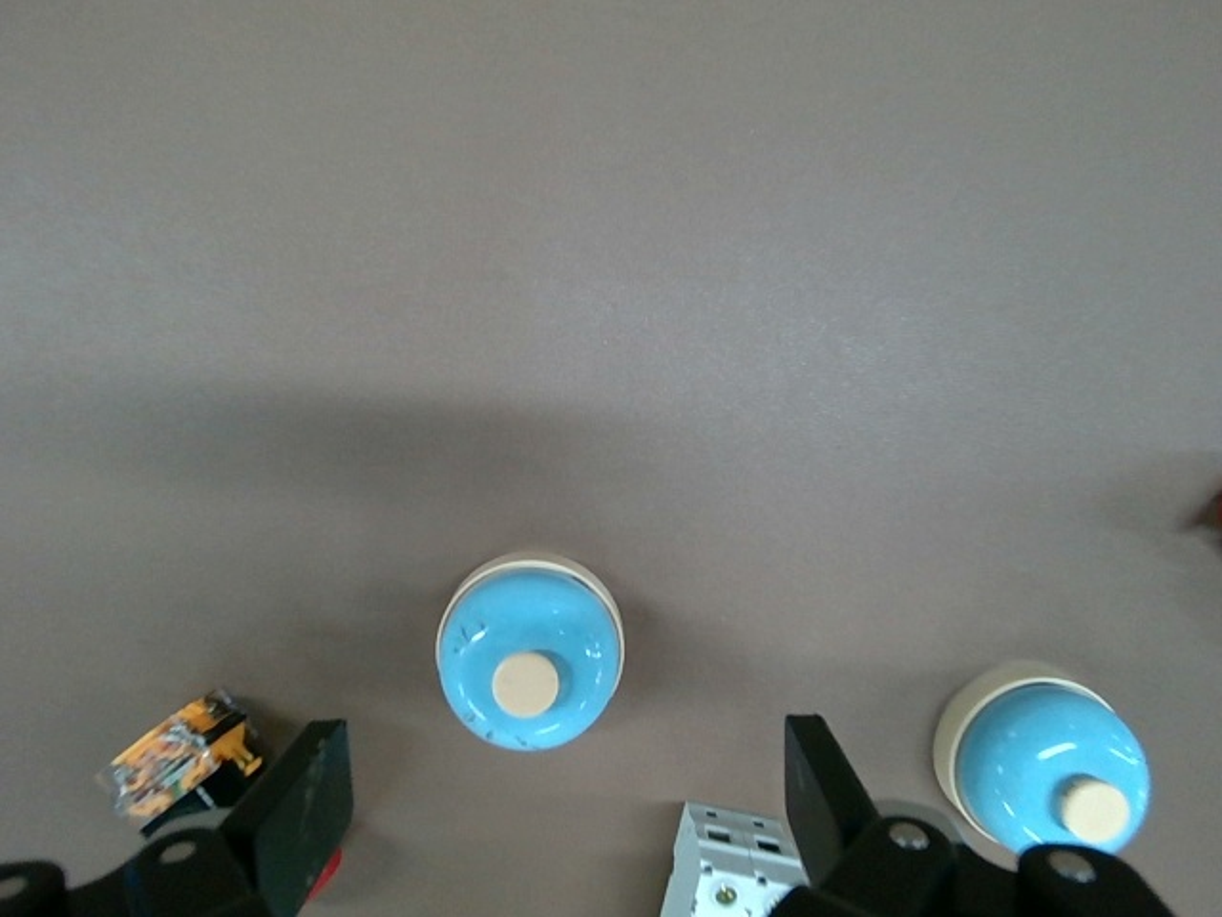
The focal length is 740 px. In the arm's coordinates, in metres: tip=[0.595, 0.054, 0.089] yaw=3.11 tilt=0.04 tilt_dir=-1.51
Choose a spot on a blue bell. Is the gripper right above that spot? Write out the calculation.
Blue bell: pixel (527, 654)
Where the gripper would land: (579, 637)
Offset right in the image ~ -0.015 m
Offset up in the image ~ -0.002 m
Image right, in the arm's axes = (cos(yaw), sin(yaw)) = (cos(3.11), sin(3.11)) = (-1.000, 0.032)
Image up, in the arm's axes = (-sin(yaw), cos(yaw)) = (-0.032, -1.000)
Move = offset right * image right + offset up * image up = -0.015 * (-1.000, 0.032) + (-0.002) * (-0.032, -1.000) = (0.015, 0.002) m
Target = tip + move = (0.595, 0.054) + (0.015, 0.002) = (0.610, 0.056) m
Length of the move = sqrt(0.015**2 + 0.002**2) = 0.015 m
Lined up (within 0.02 m)? 0.015 < 0.02, so yes
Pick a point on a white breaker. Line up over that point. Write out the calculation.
White breaker: pixel (737, 872)
Where the gripper would land: (579, 637)
Offset right in the image ~ 0.049 m
Offset up in the image ~ -0.074 m
Image right, in the arm's axes = (cos(yaw), sin(yaw)) = (cos(3.11), sin(3.11)) = (-1.000, 0.032)
Image up, in the arm's axes = (-sin(yaw), cos(yaw)) = (-0.032, -1.000)
Move = offset right * image right + offset up * image up = 0.049 * (-1.000, 0.032) + (-0.074) * (-0.032, -1.000) = (-0.047, 0.076) m
Target = tip + move = (0.595, 0.054) + (-0.047, 0.076) = (0.548, 0.130) m
Length of the move = sqrt((-0.047)**2 + 0.076**2) = 0.089 m
Lined up already (within 0.02 m)? 0.089 >= 0.02, so no
